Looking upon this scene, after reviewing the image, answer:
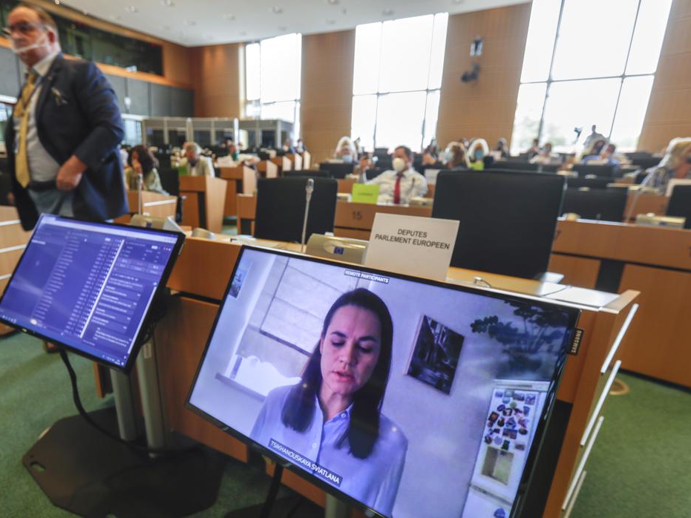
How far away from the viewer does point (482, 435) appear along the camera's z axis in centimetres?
46

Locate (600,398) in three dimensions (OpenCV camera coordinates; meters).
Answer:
(0.60, 0.33, 0.94)

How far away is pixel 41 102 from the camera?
1.33 m

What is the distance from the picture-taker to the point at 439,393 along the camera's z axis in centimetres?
49

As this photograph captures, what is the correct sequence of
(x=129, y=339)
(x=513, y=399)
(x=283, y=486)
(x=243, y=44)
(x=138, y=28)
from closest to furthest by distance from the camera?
(x=513, y=399), (x=129, y=339), (x=283, y=486), (x=138, y=28), (x=243, y=44)

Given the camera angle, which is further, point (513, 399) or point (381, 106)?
point (381, 106)

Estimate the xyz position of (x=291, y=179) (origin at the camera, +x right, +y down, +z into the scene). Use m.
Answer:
(-0.35, -0.49, 2.20)

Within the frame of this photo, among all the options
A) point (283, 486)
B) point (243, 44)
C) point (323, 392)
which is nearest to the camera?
point (323, 392)

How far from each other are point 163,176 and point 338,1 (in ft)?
25.6

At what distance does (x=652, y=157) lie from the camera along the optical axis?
745cm

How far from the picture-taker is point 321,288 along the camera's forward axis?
1.98 ft

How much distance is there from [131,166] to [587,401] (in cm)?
439

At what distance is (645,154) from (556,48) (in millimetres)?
3459

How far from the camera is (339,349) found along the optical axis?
1.83 feet

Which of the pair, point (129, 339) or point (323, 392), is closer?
point (323, 392)

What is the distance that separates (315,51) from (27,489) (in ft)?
44.7

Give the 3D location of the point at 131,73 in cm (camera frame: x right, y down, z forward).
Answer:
(-784, -677, 1220)

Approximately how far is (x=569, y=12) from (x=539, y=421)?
11.9m

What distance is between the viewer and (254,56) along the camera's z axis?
13.7m

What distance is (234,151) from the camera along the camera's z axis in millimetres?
8264

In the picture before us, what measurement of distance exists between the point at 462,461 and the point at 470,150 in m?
7.87

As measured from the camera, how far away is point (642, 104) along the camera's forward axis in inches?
351
